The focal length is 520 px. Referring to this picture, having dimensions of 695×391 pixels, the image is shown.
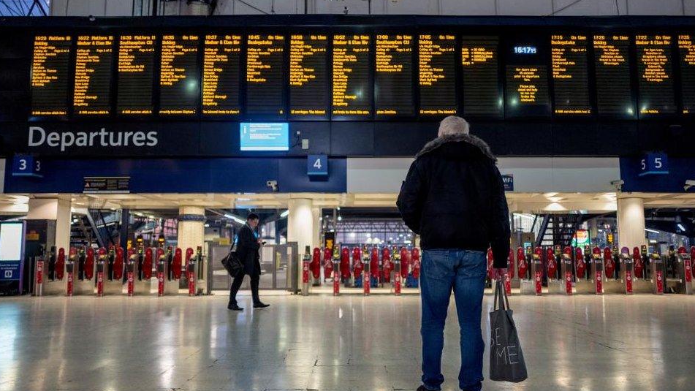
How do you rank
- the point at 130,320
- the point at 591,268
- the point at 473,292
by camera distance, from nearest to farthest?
the point at 473,292, the point at 130,320, the point at 591,268

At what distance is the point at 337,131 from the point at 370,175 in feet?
3.95

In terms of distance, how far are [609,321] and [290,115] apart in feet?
23.4

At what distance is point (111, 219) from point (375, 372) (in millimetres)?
26994

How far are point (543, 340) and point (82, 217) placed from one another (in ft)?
74.4

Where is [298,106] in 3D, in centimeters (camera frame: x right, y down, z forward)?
(-104, -189, 1113)

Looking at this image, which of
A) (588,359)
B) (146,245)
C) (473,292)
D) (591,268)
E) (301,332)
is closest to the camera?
(473,292)

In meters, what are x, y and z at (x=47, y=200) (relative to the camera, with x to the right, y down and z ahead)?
(-6.97, 0.12, 12.16)

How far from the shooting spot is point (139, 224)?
30909 millimetres

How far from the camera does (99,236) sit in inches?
901

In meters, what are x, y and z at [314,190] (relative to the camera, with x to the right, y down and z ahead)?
(-0.72, -0.11, 11.44)

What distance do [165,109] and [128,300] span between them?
13.4 ft

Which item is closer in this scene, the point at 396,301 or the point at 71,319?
the point at 71,319

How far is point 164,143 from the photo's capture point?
11259 mm

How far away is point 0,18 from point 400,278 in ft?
35.3

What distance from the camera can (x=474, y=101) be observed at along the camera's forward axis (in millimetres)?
11157

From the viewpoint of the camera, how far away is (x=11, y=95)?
11.4 m

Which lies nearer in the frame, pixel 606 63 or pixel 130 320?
pixel 130 320

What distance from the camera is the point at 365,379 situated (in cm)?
358

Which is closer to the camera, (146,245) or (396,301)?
(396,301)

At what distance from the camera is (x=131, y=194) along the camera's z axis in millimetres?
11677

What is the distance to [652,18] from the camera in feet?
37.7

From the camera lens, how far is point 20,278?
11.9m
